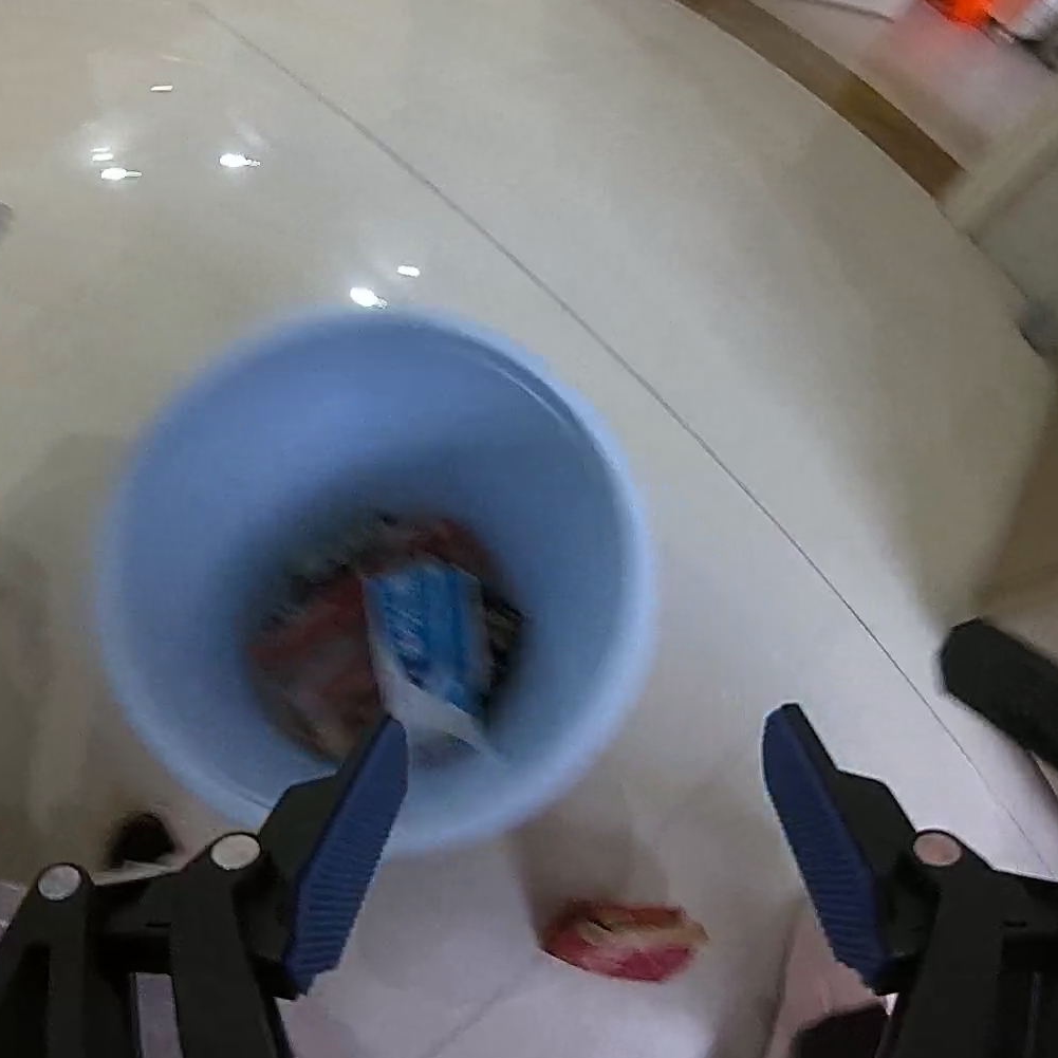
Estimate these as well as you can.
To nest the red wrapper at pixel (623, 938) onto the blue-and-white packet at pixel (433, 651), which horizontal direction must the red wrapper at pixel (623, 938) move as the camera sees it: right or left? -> left
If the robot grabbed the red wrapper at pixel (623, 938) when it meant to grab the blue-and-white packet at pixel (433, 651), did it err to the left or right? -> right
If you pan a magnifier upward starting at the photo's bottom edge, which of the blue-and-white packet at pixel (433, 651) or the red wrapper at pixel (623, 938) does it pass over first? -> the red wrapper
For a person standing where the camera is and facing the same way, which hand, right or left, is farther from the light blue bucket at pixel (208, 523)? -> right
